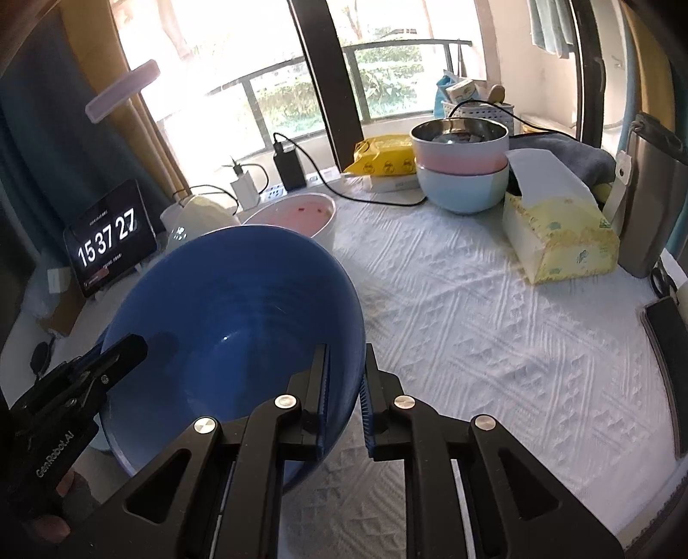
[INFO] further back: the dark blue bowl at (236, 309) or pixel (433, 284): Pixel (433, 284)
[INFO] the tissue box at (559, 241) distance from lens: 16.8 cm
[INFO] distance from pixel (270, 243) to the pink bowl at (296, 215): 17.3 cm
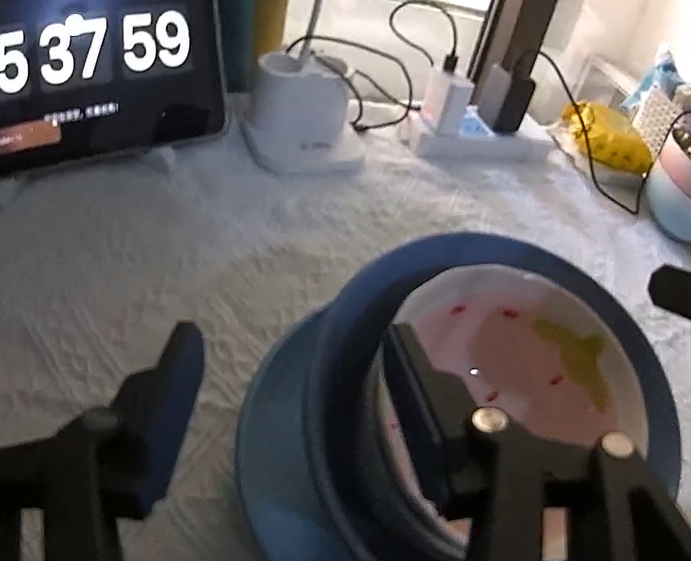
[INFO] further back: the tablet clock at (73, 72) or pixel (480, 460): The tablet clock at (73, 72)
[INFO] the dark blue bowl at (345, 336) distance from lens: 15.5 cm
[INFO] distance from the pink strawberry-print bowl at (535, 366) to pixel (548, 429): 3.0 cm
